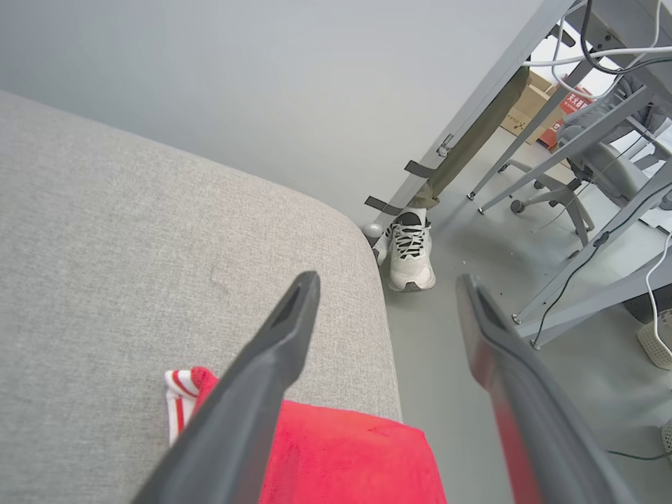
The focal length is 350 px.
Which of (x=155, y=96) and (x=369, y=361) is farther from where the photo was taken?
(x=155, y=96)

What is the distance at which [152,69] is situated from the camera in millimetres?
465

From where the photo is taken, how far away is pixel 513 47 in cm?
39.9

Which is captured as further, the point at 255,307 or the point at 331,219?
the point at 331,219

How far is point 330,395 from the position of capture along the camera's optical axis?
0.27m

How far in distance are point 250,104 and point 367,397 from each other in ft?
1.36

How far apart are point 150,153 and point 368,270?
242mm

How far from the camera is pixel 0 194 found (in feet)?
0.78

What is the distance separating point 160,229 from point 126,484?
170mm

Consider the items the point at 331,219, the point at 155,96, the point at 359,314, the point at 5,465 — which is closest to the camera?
the point at 5,465

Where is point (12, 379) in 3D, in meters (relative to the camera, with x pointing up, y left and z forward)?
(-0.066, 0.166, 0.186)

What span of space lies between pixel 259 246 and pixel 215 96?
0.928 ft

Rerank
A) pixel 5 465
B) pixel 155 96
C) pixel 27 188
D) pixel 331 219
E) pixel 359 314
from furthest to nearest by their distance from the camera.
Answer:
pixel 155 96
pixel 331 219
pixel 359 314
pixel 27 188
pixel 5 465

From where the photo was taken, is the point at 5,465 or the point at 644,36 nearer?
the point at 5,465

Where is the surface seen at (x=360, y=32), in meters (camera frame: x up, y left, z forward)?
(0.266, -0.030, 0.409)

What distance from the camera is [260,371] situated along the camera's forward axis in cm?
7.4

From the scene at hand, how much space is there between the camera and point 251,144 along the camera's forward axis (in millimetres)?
538

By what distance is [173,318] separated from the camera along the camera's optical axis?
0.24 m

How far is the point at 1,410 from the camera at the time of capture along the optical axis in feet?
0.58

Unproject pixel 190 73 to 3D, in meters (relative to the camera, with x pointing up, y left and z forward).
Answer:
(0.234, 0.190, 0.465)

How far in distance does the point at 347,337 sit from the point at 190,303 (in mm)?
132

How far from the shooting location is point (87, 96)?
0.50 metres

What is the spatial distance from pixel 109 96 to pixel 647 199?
1104 mm
